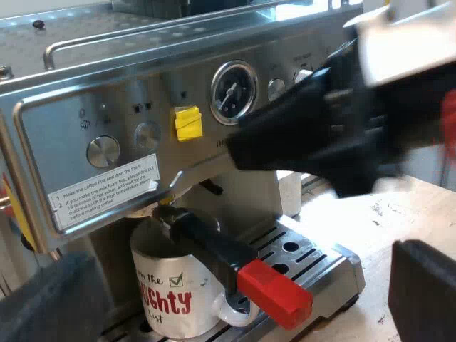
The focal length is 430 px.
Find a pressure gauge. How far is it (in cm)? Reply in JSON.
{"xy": [233, 91], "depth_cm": 30.5}
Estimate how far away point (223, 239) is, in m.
0.29
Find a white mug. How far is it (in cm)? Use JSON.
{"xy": [167, 299], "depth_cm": 37.1}
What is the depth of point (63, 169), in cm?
23.7
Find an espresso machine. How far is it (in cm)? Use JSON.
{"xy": [107, 92], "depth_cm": 24.0}
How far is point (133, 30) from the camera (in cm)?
25.5
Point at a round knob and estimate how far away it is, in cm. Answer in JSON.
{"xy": [103, 151], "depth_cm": 25.0}
